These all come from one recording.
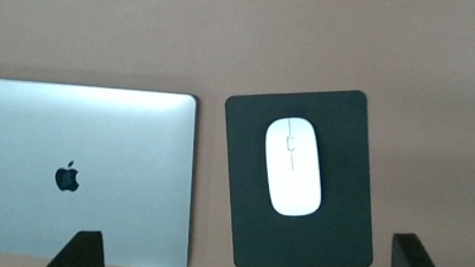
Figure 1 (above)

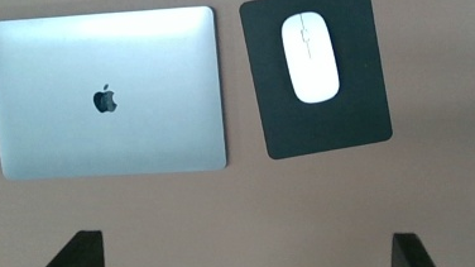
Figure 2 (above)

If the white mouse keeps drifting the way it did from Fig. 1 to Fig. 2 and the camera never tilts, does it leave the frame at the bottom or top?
Top.
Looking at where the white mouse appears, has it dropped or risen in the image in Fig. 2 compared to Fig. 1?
Risen.
